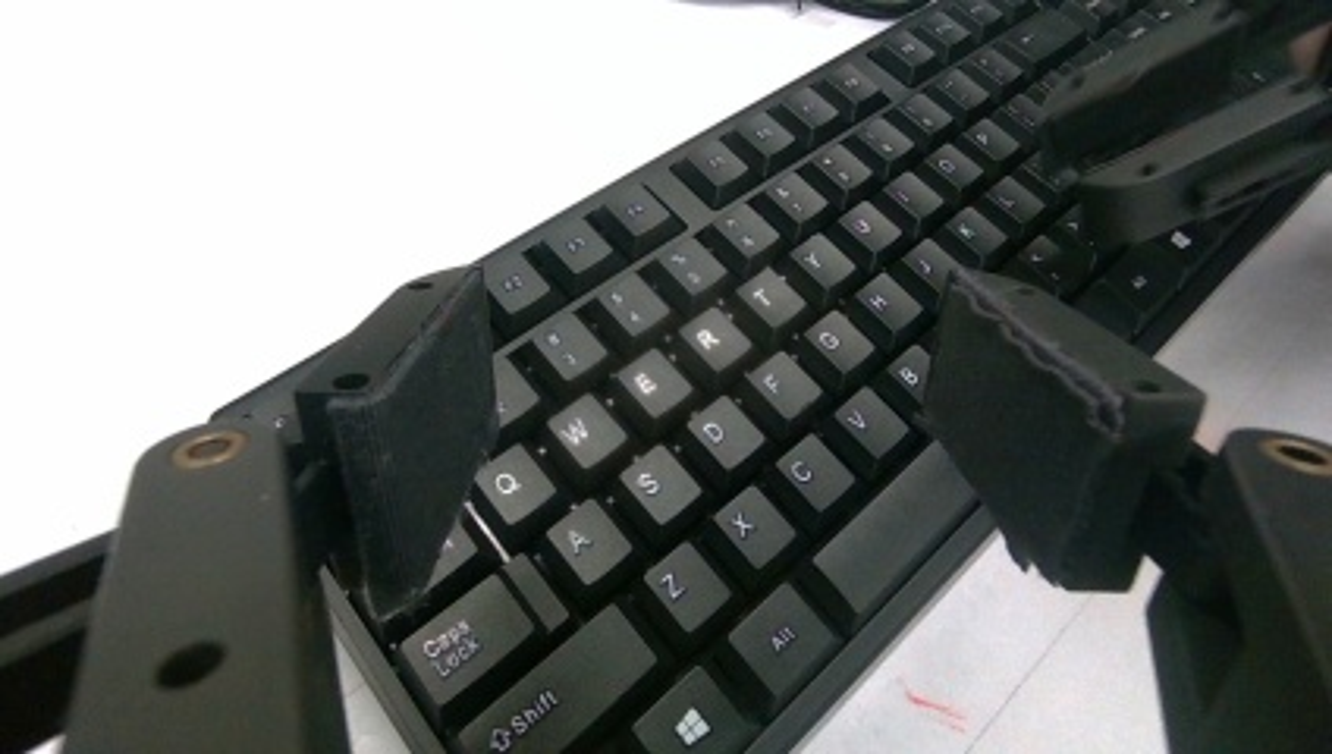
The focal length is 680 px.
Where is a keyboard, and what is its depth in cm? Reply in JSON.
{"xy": [717, 526], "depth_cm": 14.1}
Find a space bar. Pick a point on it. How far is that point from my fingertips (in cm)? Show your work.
Where the fingertips would meet: pixel (696, 347), depth ≈ 10.8 cm
Space bar: pixel (912, 513), depth ≈ 14.8 cm
Forward = object depth − fingertip depth = 14.8 − 10.8 = 4.0 cm
Right of the fingertips ≈ 4.9 cm
Down from the fingertips ≈ 3.4 cm
Straight-line distance = √(forward² + right² + down²) = √(4.0² + 4.9² + 3.4²) = 7.2 cm
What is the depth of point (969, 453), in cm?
10.0
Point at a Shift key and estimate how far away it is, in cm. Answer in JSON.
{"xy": [560, 705], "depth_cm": 12.4}
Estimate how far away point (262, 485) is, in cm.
6.8
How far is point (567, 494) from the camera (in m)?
0.14
